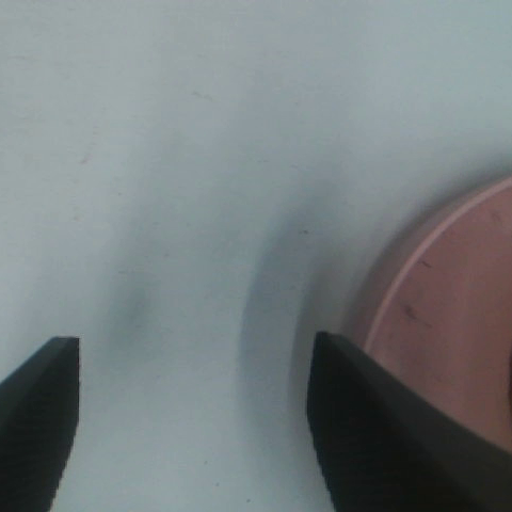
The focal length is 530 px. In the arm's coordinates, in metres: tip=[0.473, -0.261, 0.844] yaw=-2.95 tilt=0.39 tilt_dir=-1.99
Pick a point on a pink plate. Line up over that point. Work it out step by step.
Pink plate: at (463, 309)
Where the gripper would land: (135, 303)
Offset right in the image ~ 0.142 m
Offset up in the image ~ -0.005 m
Image right, in the arm's axes = (cos(yaw), sin(yaw)) = (cos(-2.95), sin(-2.95)) = (-0.982, -0.190)
Image up, in the arm's axes = (-sin(yaw), cos(yaw)) = (0.190, -0.982)
Move = offset right * image right + offset up * image up = 0.142 * (-0.982, -0.190) + (-0.005) * (0.190, -0.982) = (-0.140, -0.022) m
Target = tip + move = (0.473, -0.261) + (-0.140, -0.022) = (0.333, -0.283) m
Distance to move = sqrt((-0.140)**2 + (-0.022)**2) = 0.142 m
Lined up before moving (within 0.02 m)? 0.142 >= 0.02, so no
